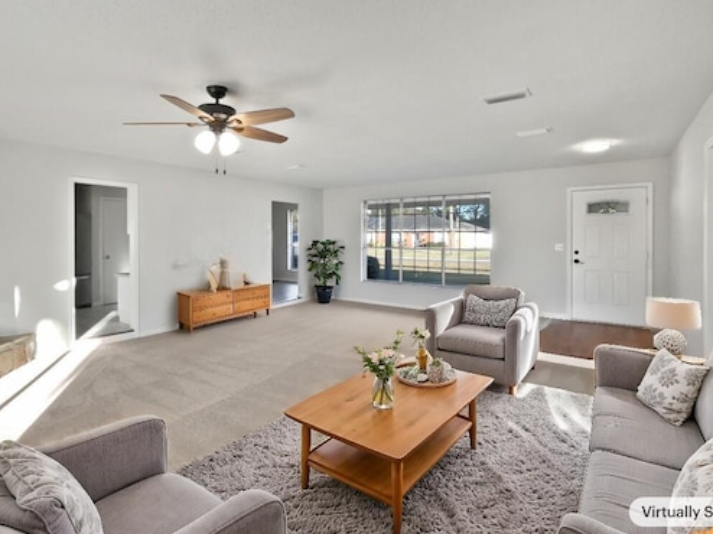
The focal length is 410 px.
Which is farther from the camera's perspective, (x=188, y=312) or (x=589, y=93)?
(x=188, y=312)

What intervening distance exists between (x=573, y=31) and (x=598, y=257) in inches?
194

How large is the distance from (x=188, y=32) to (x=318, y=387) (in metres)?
2.87

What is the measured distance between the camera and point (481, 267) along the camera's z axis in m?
7.32

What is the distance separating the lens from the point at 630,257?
6.11 meters

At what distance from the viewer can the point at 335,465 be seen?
7.06ft

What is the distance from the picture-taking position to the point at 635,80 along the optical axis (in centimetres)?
290

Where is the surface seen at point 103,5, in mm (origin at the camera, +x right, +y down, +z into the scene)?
(-1157, -1195, 1792)

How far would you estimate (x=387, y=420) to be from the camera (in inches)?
87.7

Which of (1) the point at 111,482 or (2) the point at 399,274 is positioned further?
(2) the point at 399,274

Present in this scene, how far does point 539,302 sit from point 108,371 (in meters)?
6.08

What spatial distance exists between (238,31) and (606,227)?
6.01 m

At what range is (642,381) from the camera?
96.8 inches

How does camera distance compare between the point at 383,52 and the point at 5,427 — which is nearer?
the point at 383,52

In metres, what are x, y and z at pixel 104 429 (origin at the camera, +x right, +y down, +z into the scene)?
(-0.99, 0.64, 1.56)

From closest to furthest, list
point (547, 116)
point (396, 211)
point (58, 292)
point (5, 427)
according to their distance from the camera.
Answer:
point (5, 427) → point (547, 116) → point (58, 292) → point (396, 211)

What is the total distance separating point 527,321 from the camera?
3799 mm

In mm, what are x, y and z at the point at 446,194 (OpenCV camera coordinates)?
(1590, -1302, 7400)

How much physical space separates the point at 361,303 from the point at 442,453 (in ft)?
19.7

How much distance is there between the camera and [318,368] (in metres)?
4.21

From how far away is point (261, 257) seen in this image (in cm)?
737

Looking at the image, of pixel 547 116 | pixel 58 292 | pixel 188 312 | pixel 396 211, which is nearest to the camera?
pixel 547 116

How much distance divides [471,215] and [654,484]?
596 centimetres
